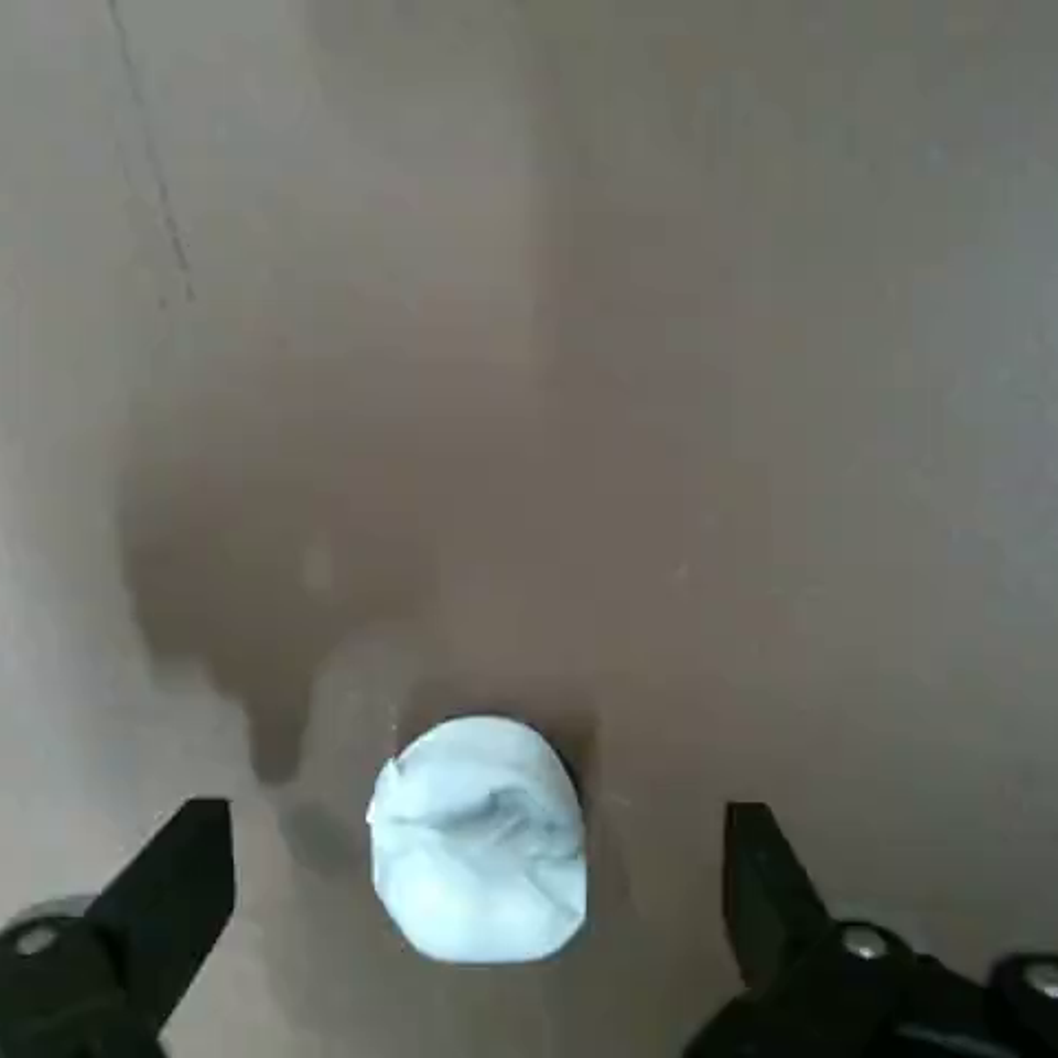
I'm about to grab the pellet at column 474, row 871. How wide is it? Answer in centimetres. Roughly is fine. 4 centimetres.
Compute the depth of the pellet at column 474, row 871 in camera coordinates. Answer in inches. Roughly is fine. 6 inches.
